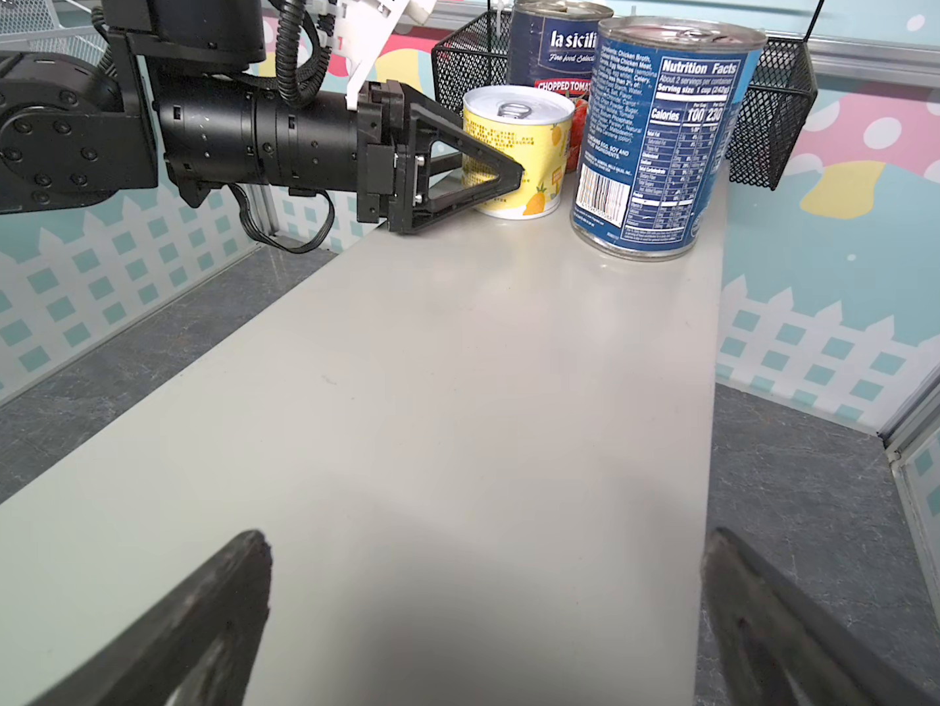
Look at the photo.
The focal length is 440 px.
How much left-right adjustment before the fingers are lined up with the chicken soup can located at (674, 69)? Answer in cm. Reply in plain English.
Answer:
About 9 cm to the right.
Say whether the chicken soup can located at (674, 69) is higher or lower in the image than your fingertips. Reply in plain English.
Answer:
The chicken soup can located at (674, 69) is higher in the image.
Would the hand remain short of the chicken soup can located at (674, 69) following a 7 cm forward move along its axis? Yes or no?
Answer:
yes
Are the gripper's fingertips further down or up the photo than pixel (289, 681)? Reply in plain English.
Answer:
The gripper's fingertips are further up in the photo.
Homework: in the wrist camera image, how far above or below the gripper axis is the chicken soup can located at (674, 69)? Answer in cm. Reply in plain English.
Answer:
Move 9 cm up.
